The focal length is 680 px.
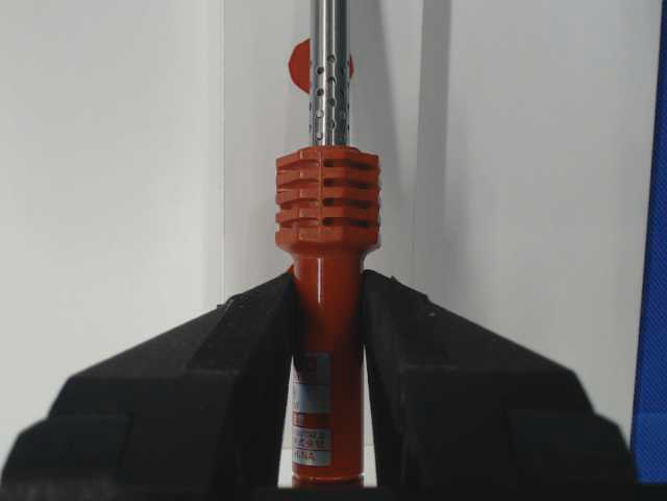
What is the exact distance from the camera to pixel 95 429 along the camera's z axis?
0.241 feet

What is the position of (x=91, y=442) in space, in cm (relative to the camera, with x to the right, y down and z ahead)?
(-2.5, 1.9, 7.2)

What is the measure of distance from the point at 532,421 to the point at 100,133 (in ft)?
0.524

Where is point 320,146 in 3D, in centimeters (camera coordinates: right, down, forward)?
(-0.2, -2.5, 15.1)

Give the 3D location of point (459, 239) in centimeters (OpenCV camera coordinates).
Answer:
(4.0, -0.6, 20.8)

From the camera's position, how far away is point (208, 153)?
0.198 meters

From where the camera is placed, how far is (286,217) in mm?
154

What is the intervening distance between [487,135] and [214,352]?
0.138 metres

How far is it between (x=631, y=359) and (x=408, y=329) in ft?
0.476

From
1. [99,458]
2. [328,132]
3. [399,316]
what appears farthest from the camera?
[328,132]

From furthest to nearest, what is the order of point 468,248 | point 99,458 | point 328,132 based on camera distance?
point 468,248 → point 328,132 → point 99,458

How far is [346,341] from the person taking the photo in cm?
15.1

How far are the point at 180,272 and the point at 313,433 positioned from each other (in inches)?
2.97

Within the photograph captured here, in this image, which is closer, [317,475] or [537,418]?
[537,418]

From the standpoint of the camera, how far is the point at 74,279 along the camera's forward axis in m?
0.202

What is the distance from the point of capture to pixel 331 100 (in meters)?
0.156

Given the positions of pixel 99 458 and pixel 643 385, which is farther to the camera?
pixel 643 385

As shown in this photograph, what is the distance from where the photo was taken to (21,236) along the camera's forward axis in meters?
0.200

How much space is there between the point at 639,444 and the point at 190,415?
199 mm

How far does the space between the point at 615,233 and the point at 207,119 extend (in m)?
0.131

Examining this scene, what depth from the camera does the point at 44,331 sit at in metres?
0.204

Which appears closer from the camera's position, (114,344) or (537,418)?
(537,418)

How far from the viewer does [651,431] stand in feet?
0.746
